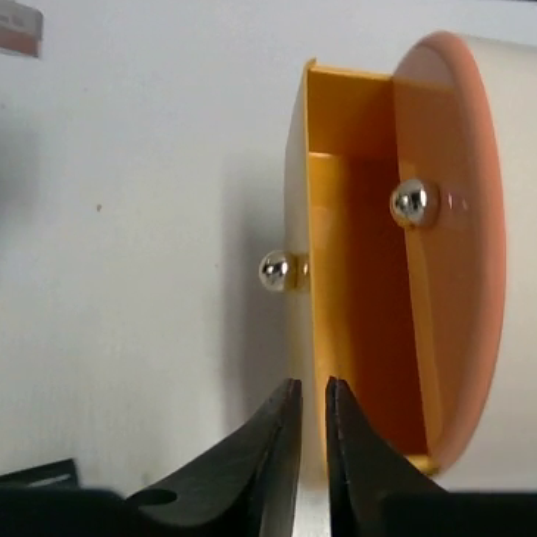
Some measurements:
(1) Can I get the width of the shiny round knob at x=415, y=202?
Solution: Approximately 0.020 m
